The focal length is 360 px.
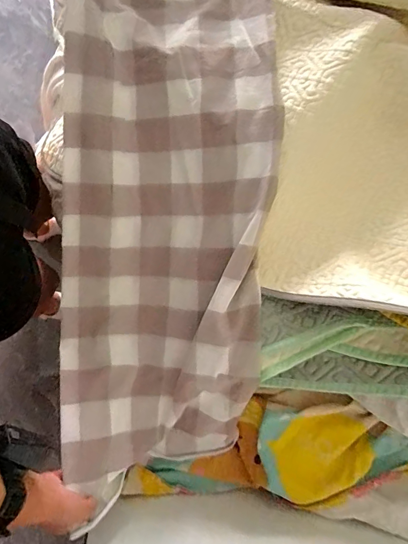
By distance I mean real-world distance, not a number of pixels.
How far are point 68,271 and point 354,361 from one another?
19.61 inches

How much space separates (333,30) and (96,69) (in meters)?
0.417

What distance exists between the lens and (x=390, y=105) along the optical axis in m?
0.676

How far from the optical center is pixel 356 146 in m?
0.685

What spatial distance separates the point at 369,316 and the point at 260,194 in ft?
0.810

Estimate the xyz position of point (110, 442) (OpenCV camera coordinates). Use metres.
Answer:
(-0.168, 0.285, 0.604)

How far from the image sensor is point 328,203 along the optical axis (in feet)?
2.263

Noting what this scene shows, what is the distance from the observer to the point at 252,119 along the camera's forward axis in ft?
1.988

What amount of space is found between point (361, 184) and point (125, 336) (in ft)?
1.643

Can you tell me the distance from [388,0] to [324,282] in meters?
0.497

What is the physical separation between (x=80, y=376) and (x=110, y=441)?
0.382ft

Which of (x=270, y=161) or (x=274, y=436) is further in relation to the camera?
(x=274, y=436)

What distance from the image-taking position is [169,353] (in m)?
0.685

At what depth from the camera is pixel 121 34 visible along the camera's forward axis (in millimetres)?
570

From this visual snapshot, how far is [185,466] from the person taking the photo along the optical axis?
2.476ft

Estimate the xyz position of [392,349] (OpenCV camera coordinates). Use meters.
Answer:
(0.263, 0.111, 0.621)

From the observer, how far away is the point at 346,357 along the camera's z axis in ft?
2.126

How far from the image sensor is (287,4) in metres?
0.652

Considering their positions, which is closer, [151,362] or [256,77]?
[256,77]

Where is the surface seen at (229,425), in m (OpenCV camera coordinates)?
(0.030, 0.281, 0.716)
